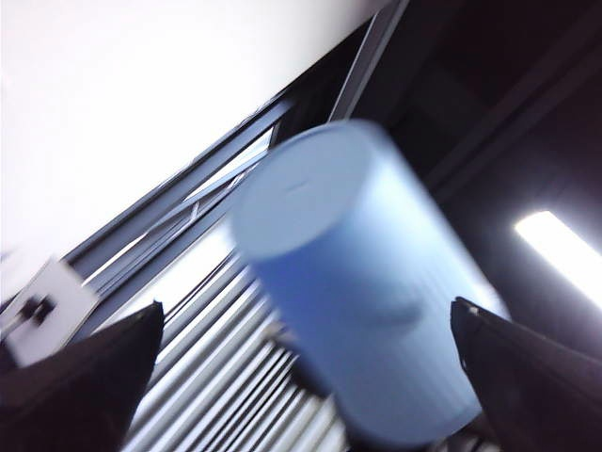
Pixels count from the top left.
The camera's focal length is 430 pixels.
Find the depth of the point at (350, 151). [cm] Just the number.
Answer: 17
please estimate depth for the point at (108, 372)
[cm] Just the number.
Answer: 10
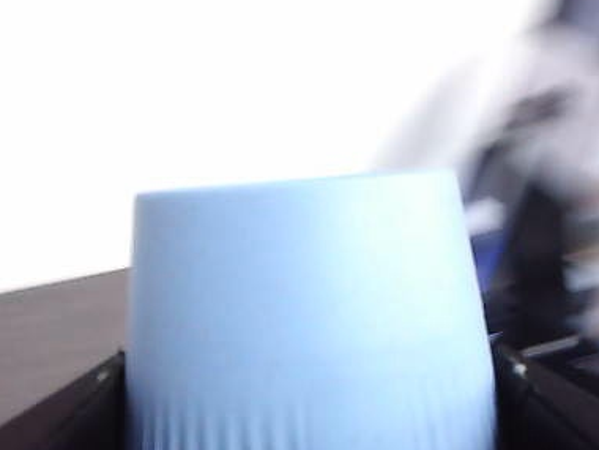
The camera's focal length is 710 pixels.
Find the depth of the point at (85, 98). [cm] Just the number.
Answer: 75
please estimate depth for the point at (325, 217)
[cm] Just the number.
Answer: 10
